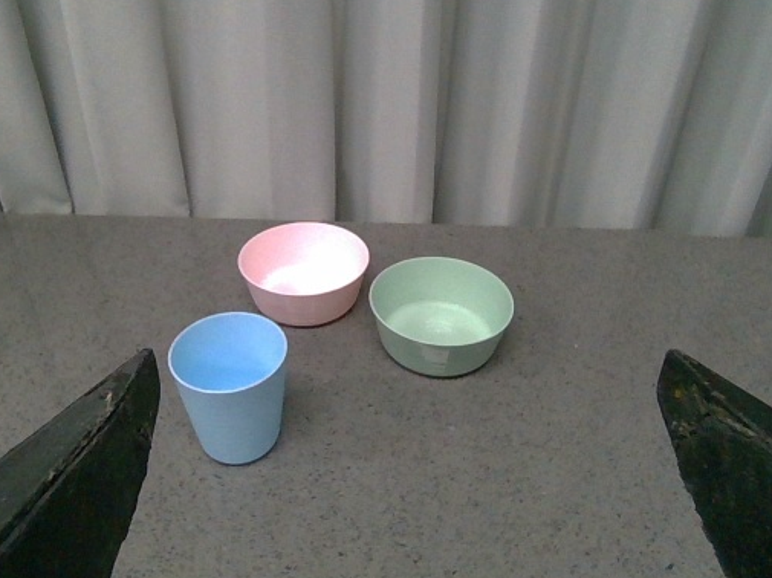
the cup seen at (228, 358) real width - 66 millimeters
length estimate for the cup seen at (228, 358) - 102 millimeters
measured depth of the cup seen at (228, 358) - 444 millimeters
